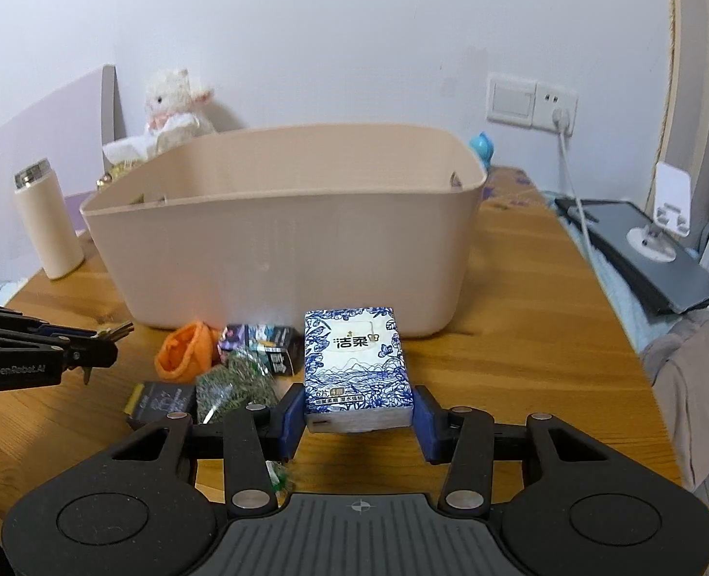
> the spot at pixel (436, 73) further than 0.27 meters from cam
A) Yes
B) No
A)
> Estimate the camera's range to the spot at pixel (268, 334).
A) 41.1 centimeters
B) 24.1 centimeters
B)
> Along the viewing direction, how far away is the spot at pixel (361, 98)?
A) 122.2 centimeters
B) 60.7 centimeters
B)
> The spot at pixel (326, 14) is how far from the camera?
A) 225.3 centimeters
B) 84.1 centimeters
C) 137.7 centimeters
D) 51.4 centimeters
D)
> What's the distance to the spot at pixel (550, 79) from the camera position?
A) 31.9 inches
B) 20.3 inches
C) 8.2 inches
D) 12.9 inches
B)
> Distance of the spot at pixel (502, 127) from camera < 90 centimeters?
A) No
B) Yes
B)
